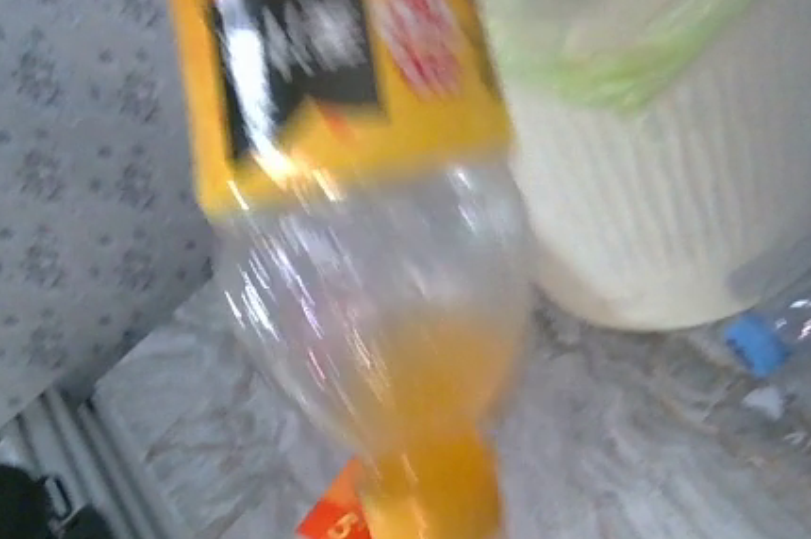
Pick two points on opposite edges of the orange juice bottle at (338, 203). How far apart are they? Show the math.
Real size ≈ 5.5 cm
Edge pixels: (216, 230), (506, 166)
Size in pixels = √((506 − 216)² + (230 − 166)²) = 297 px
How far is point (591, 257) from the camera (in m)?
0.398
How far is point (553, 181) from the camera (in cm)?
35.3
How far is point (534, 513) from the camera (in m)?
0.411
